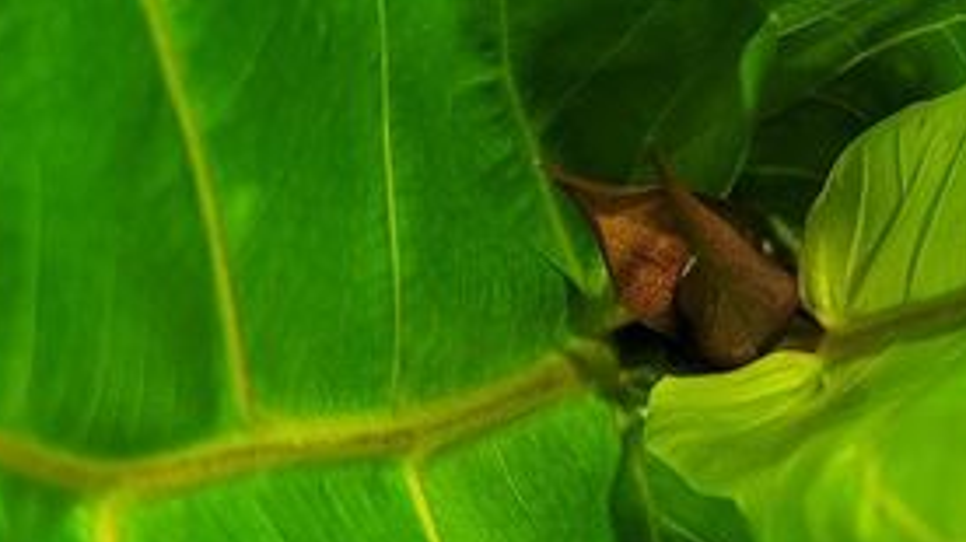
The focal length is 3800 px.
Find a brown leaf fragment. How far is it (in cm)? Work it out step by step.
Location: (687, 267)
Endpoints: (551, 169), (782, 337)
Span in the image = √((782 − 551)² + (337 − 169)²) = 286 px
Actual span ≈ 4.0 cm
Depth = focal length × actual span / span in the image = 3800 × 4.0 / 286 = 53.1 cm
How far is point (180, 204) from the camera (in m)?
0.46
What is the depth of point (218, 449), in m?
0.47
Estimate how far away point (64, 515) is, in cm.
44.3
